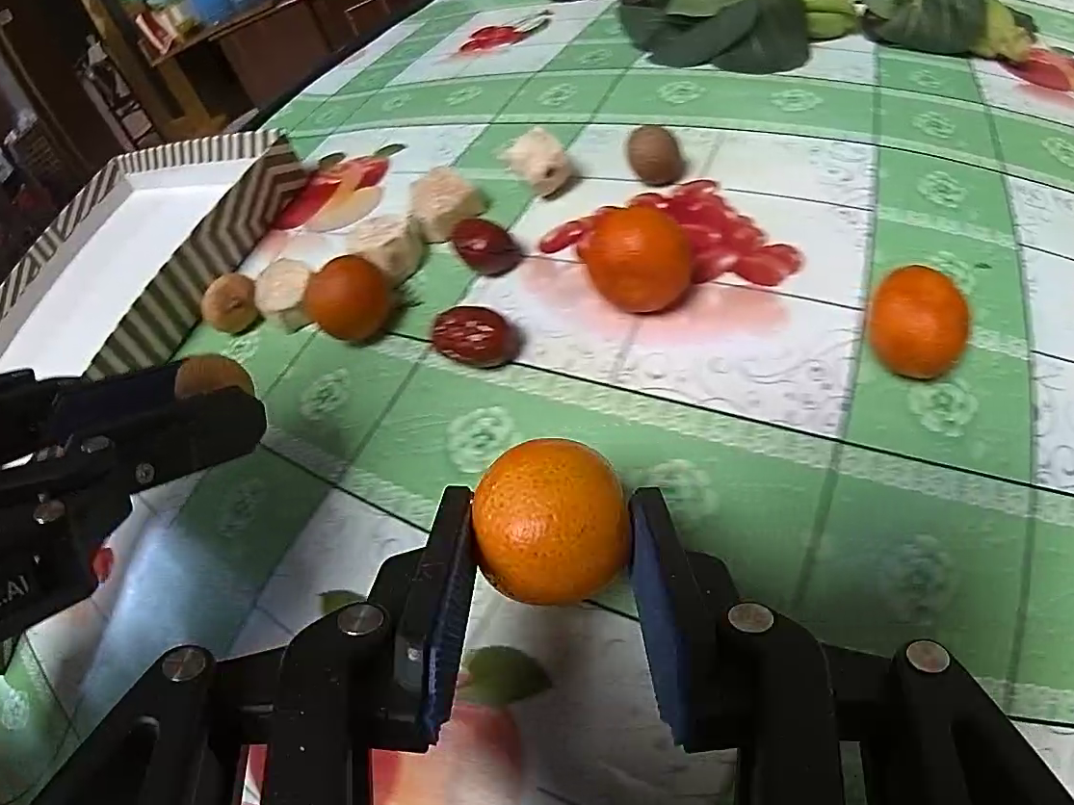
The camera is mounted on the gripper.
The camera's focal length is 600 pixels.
breadth of the held orange = 3.0 centimeters
the held orange camera range = 10.4 centimeters
